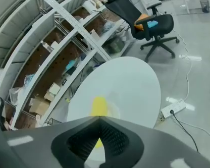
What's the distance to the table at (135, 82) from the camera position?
25.6 centimetres

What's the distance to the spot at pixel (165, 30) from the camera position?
55.6 centimetres

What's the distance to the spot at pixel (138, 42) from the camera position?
145.6 centimetres

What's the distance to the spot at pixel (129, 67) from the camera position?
31.7 centimetres

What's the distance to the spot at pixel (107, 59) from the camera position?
123.1 centimetres

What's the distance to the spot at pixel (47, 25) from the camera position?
79.8 centimetres

